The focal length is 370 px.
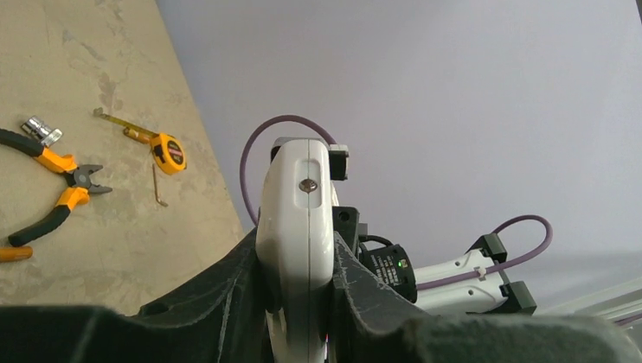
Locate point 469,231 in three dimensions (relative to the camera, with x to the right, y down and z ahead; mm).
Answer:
(314, 105, 790)

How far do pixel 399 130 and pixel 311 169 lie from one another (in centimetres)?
70.0

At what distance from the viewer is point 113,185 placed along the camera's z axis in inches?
16.82

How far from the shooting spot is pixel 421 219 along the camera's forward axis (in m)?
0.79

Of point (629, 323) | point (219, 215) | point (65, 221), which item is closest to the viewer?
point (65, 221)

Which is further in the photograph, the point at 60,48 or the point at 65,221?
the point at 60,48

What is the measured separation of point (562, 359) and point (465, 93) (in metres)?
0.81

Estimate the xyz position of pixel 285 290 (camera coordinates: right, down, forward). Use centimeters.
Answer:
(-0.9, 2.9, 9.9)

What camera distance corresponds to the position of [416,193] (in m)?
0.79

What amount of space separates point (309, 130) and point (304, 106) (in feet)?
0.17

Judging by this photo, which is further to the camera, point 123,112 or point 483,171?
point 483,171

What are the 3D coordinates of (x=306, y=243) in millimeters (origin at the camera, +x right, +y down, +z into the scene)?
(-4, 16, 94)

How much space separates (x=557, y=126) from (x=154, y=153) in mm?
766

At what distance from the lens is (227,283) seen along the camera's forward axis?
0.09 metres

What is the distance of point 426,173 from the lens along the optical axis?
2.575 feet

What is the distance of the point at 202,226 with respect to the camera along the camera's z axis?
604 millimetres

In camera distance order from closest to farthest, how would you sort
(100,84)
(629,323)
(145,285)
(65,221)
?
(65,221)
(145,285)
(100,84)
(629,323)

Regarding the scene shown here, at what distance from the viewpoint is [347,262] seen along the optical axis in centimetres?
10.7

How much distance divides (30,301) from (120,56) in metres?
0.39

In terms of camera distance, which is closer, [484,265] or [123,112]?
[484,265]

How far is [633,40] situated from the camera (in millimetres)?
737

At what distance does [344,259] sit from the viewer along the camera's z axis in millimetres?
109

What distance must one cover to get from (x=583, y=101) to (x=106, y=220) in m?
0.87
